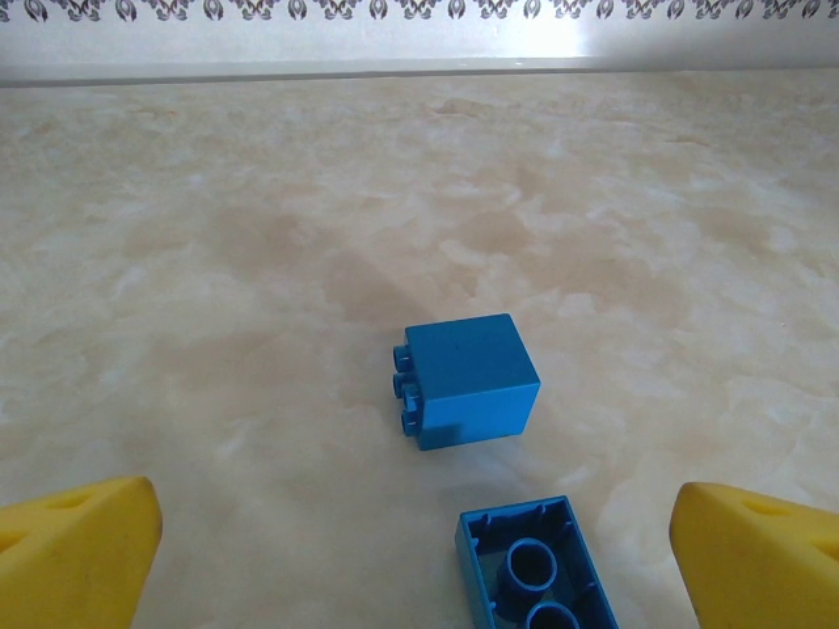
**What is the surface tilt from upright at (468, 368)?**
88 degrees.

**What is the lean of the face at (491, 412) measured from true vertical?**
1 degree.

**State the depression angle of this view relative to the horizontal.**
46 degrees.

